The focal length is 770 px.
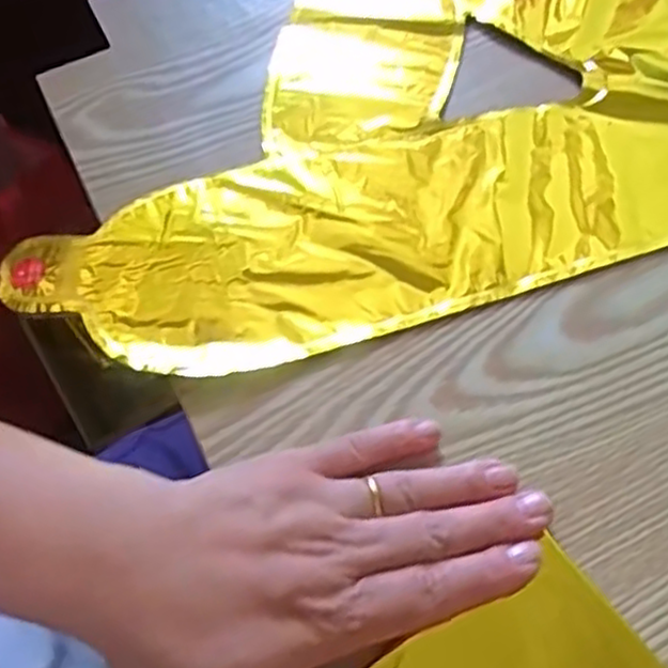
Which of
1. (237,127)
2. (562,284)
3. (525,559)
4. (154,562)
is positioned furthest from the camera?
(237,127)

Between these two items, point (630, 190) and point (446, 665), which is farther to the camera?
point (630, 190)

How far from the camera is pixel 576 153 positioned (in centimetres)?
37.1

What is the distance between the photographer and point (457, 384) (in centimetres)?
32.6

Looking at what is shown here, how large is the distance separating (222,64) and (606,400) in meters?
0.263

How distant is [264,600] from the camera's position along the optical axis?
0.257 meters

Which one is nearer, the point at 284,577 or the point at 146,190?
the point at 284,577

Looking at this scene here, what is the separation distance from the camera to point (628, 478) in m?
0.305

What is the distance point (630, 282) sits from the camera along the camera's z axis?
0.345 meters

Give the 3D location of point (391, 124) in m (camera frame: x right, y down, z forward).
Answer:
(0.030, -0.107, 0.389)

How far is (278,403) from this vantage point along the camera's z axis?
325 millimetres

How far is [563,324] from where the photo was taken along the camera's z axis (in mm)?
337

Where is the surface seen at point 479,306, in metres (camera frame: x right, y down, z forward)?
(0.066, -0.013, 0.343)

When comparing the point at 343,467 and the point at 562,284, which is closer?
the point at 343,467

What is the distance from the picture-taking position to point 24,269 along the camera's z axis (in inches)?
13.98

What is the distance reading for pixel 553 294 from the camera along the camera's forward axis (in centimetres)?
34.3

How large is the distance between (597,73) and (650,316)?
0.143 metres

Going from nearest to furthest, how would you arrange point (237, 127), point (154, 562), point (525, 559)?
point (154, 562) → point (525, 559) → point (237, 127)

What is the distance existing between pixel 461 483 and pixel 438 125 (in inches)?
7.52

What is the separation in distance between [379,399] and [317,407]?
0.087 ft

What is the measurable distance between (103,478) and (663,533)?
211 millimetres

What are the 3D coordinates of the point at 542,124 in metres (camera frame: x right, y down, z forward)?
(0.106, -0.107, 0.382)
